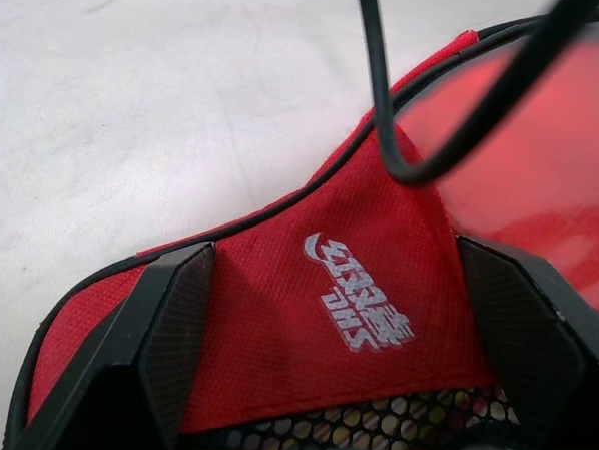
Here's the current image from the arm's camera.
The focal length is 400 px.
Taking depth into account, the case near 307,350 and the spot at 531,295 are 0.046 m apart.
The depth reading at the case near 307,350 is 0.088 m.
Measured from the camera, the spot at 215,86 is 0.167 m away.
